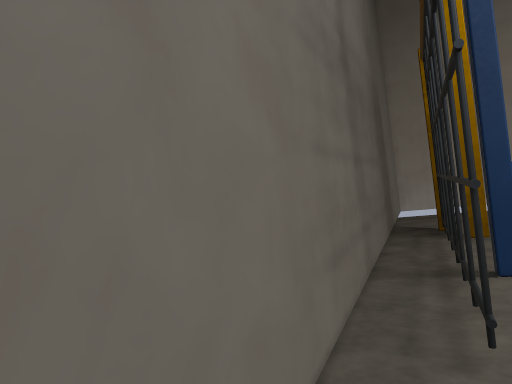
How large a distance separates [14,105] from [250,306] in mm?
646

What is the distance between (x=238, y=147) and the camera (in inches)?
36.24

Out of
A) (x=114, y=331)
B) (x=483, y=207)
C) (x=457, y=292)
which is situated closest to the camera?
(x=114, y=331)

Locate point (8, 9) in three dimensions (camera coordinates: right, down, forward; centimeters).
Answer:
(-27.5, -20.3, 42.1)

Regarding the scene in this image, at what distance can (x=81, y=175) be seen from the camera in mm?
487

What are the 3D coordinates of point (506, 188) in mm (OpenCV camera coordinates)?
(1412, -20, 2136)

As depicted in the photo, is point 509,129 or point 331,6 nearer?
point 331,6

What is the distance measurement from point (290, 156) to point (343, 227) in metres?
0.815

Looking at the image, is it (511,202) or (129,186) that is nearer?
(129,186)

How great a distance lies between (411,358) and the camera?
1.355 m

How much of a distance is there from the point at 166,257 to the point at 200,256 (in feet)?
0.337

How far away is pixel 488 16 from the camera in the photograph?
83.75 inches

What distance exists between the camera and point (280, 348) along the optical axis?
1.024m

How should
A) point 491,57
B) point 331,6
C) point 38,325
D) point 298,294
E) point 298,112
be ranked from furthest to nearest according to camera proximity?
point 331,6, point 491,57, point 298,112, point 298,294, point 38,325

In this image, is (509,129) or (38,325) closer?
(38,325)

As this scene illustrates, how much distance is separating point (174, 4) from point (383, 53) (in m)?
6.586

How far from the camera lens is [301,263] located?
126.7 centimetres

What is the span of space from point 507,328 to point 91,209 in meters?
1.660

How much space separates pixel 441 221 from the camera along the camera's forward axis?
157.74 inches

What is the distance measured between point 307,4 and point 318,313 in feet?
4.490

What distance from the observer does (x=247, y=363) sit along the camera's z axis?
0.843 metres

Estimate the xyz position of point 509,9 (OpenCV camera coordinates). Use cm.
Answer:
(387.0, -278.6, 578.5)

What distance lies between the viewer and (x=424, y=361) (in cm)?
132.3
